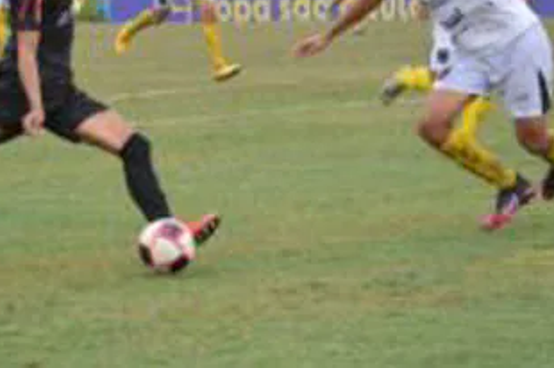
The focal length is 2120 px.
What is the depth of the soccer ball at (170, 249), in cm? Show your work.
Edge pixels: (137, 244), (196, 244)
Physical size ~ 27.0 cm
Size in the image = 196 - 137 = 59 px
Distance = focal length * physical size / size in the image = 2120 * 27.0 / 59 = 970.2 cm
